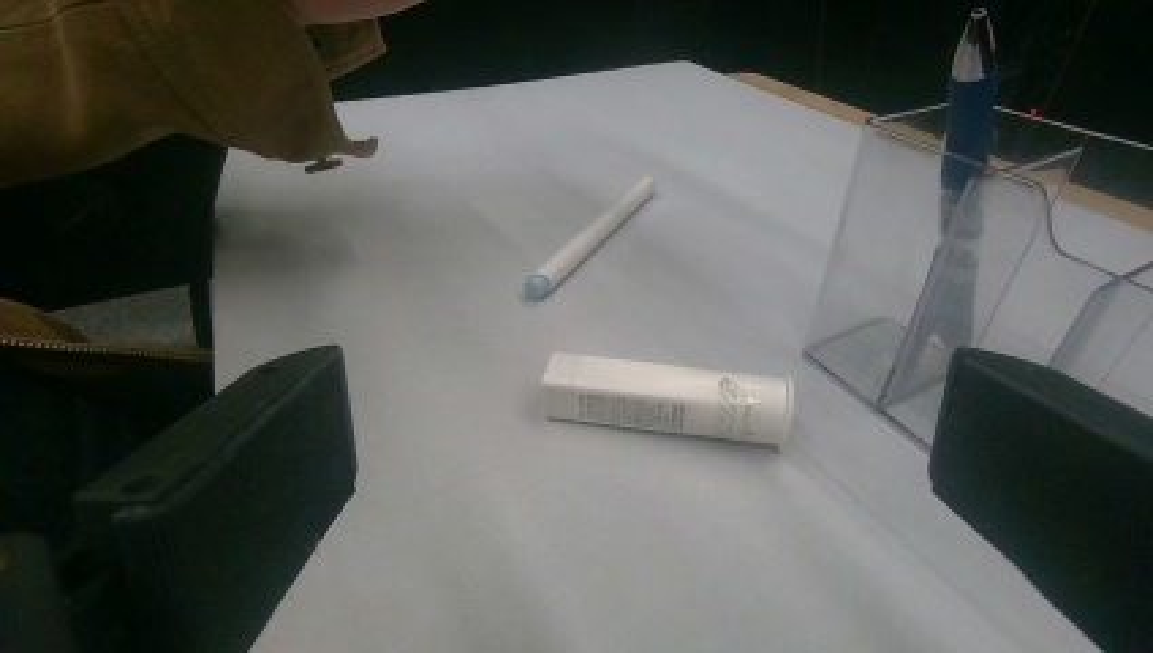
Let's figure out how wide the tube is.
approximately 25 millimeters
When you look at this photo, can you tell me which of the two, the tube or the marker, is positioned farther away from the camera that took it?
the marker
Give the true size of the tube along its longest axis.
approximately 88 millimeters
